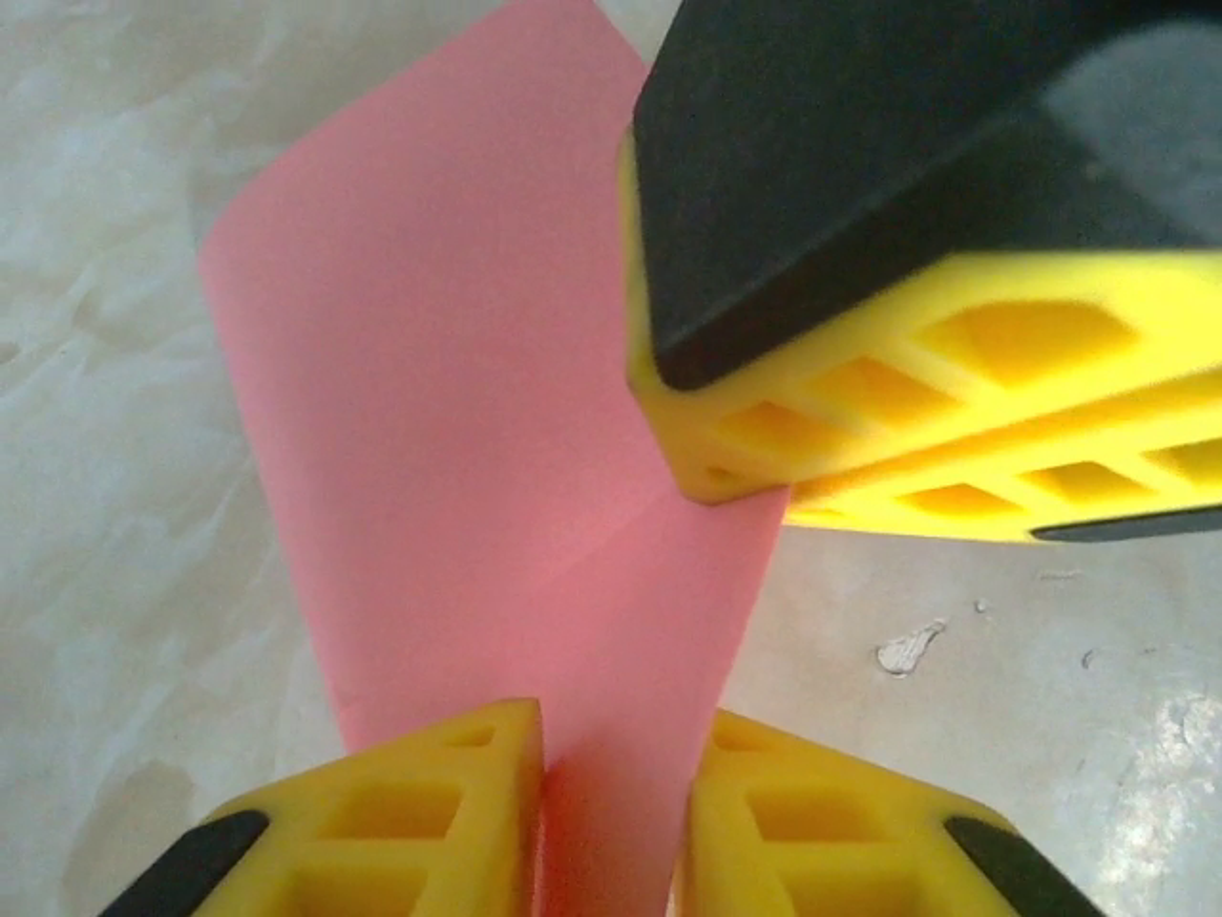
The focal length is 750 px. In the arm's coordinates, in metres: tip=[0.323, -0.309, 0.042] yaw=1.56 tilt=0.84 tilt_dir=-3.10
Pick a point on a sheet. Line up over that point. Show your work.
Sheet: pixel (440, 383)
Spot straight below the gripper: (604, 739)
Offset right in the picture ≈ -0.033 m
Offset up in the picture ≈ 0.064 m
Picture right, in the arm's axes = (cos(yaw), sin(yaw)) = (cos(1.56), sin(1.56)) = (0.011, 1.000)
Picture up, in the arm's axes = (-sin(yaw), cos(yaw)) = (-1.000, 0.011)
Move = offset right × picture right + offset up × picture up = -0.033 × (0.011, 1.000) + 0.064 × (-1.000, 0.011) = (-0.064, -0.032) m
Target = tip + move = (0.323, -0.309) + (-0.064, -0.032) = (0.259, -0.341) m
Distance to move = √((-0.064)² + (-0.032)²) = 0.072 m
Lined up before the move (within 0.02 m)? 0.072 ≥ 0.02, so no
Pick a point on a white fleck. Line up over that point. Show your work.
White fleck: pixel (907, 652)
Spot straight below the gripper: (604, 739)
Offset right in the picture ≈ 0.048 m
Offset up in the picture ≈ 0.014 m
Picture right, in the arm's axes = (cos(yaw), sin(yaw)) = (cos(1.56), sin(1.56)) = (0.011, 1.000)
Picture up, in the arm's axes = (-sin(yaw), cos(yaw)) = (-1.000, 0.011)
Move = offset right × picture right + offset up × picture up = 0.048 × (0.011, 1.000) + 0.014 × (-1.000, 0.011) = (-0.013, 0.048) m
Target = tip + move = (0.323, -0.309) + (-0.013, 0.048) = (0.310, -0.261) m
Distance to move = √((-0.013)² + 0.048²) = 0.050 m
Lined up before the move (within 0.02 m)? 0.050 ≥ 0.02, so no
